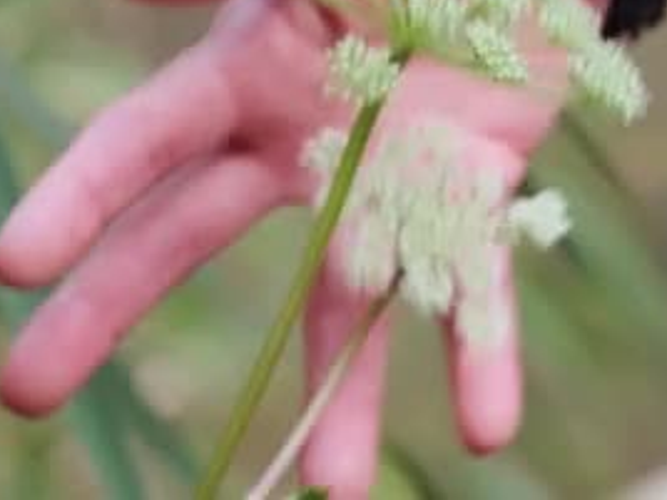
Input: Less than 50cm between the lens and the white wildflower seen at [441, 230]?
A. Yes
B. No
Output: B
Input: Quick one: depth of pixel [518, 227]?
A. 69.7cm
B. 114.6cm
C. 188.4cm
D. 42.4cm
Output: A
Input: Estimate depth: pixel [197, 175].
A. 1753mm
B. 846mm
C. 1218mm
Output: B
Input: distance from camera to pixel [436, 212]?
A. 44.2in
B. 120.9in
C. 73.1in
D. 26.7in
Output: D
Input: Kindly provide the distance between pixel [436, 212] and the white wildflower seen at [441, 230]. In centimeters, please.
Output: 0.3cm
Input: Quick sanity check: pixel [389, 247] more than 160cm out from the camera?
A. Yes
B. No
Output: B
